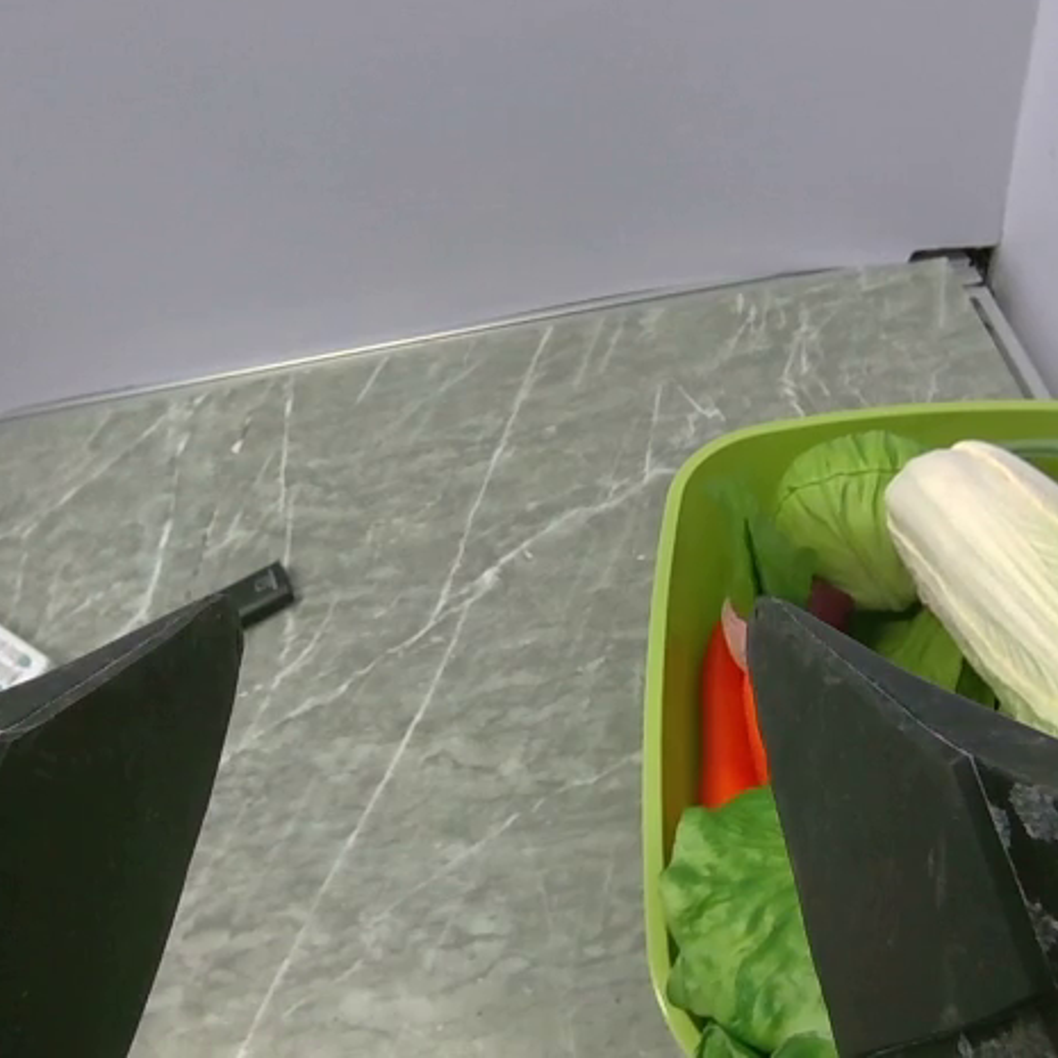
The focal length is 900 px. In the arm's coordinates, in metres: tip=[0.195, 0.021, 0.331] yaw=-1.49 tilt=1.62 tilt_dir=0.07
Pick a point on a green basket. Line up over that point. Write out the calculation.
Green basket: at (692, 569)
Where the gripper would land: (672, 1002)
Error right in the image ≈ 0.030 m
Error up in the image ≈ 0.225 m
Image right, in the arm's axes = (cos(yaw), sin(yaw)) = (cos(-1.49), sin(-1.49)) = (0.081, -0.997)
Image up, in the arm's axes = (-sin(yaw), cos(yaw)) = (0.997, 0.081)
Move = error right × image right + error up × image up = 0.030 × (0.081, -0.997) + 0.225 × (0.997, 0.081) = (0.227, -0.012) m
Target = tip + move = (0.195, 0.021) + (0.227, -0.012) = (0.422, 0.009) m
Distance to move = √(0.227² + (-0.012)²) = 0.227 m
Lined up to begin with (within 0.02 m)? 0.227 ≥ 0.02, so no
